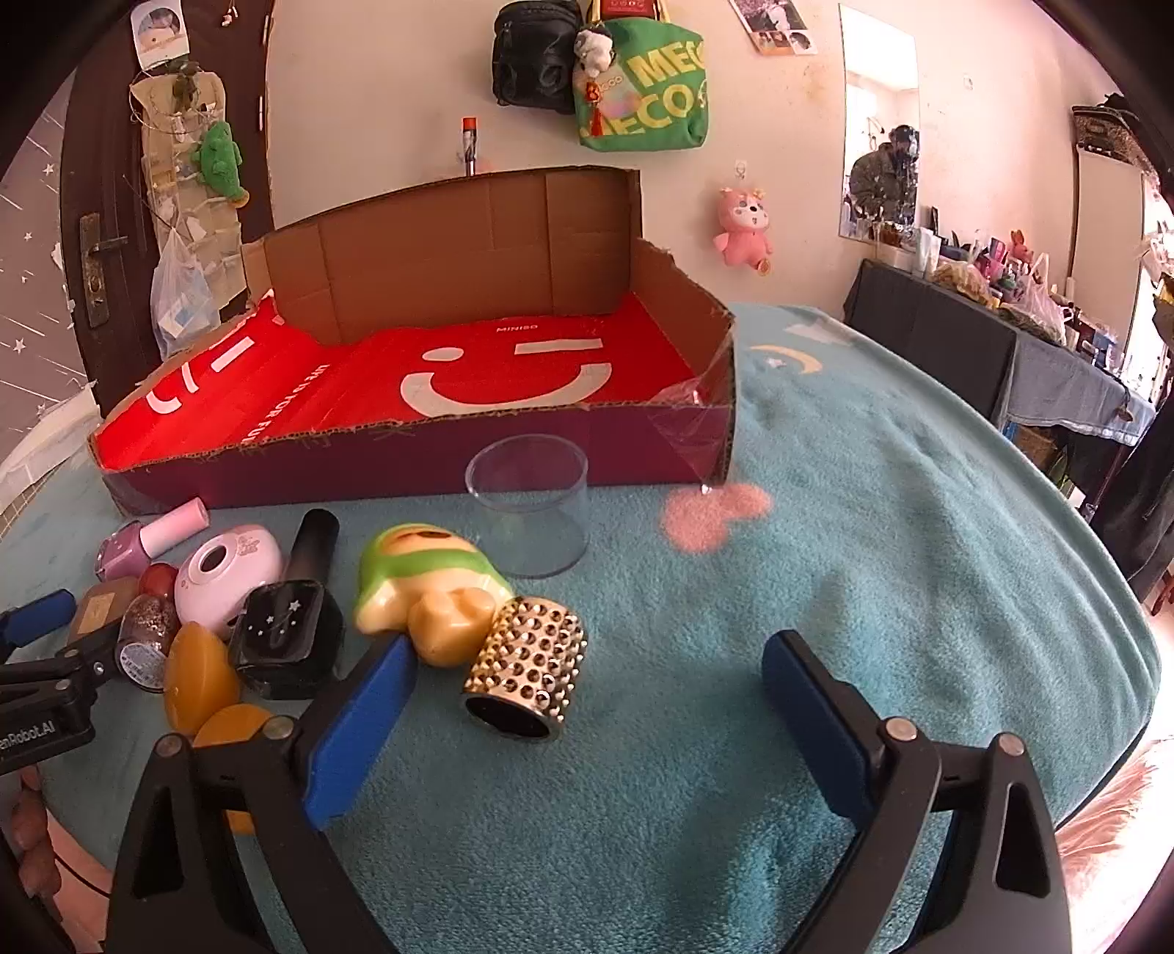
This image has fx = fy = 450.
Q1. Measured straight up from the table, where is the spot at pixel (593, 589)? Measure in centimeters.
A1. About 0.0 centimeters

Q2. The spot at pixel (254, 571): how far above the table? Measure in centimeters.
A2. About 1.9 centimeters

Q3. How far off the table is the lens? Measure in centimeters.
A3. About 11.1 centimeters

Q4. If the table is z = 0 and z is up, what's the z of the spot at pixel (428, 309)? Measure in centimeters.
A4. About 2.8 centimeters

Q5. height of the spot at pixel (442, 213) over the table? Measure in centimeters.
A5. About 11.7 centimeters

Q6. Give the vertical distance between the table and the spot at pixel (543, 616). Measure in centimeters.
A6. About 2.1 centimeters

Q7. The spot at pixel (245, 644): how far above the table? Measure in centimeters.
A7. About 1.8 centimeters

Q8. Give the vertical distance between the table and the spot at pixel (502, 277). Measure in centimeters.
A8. About 5.0 centimeters

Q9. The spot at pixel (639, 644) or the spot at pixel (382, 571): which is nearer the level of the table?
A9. The spot at pixel (639, 644)

